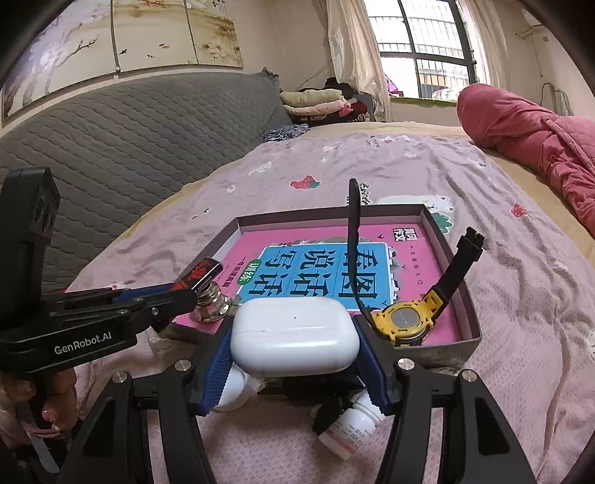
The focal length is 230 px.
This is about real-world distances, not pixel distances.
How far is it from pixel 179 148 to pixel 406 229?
0.887 meters

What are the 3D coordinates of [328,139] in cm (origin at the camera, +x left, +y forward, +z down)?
(-14.3, 87.7, -51.8)

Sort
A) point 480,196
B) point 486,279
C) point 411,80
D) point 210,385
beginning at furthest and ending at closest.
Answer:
point 411,80, point 480,196, point 486,279, point 210,385

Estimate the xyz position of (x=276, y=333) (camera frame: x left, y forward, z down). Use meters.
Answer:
(0.008, 0.092, 0.031)

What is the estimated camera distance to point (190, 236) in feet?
1.347

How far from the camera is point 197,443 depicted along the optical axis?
0.043m

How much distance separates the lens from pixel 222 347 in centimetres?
9.0

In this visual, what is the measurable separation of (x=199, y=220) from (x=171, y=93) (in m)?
0.757

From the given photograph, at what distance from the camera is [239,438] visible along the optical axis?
13.2 centimetres

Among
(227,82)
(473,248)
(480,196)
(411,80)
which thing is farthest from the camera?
(411,80)

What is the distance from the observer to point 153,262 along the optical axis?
0.361 meters

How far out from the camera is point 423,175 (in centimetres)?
44.6

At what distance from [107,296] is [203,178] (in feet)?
2.916

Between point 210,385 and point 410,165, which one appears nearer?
point 210,385

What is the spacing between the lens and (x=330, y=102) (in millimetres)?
1501

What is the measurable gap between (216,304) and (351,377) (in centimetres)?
15.2

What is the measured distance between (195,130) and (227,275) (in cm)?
88.5

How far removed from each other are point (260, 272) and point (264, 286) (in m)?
0.031

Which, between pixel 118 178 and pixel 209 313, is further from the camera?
pixel 118 178

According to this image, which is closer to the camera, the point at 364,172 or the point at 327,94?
the point at 364,172

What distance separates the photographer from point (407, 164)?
504 millimetres

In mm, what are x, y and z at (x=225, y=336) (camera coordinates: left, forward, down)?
(32, 97, 35)

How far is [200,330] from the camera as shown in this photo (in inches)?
7.08
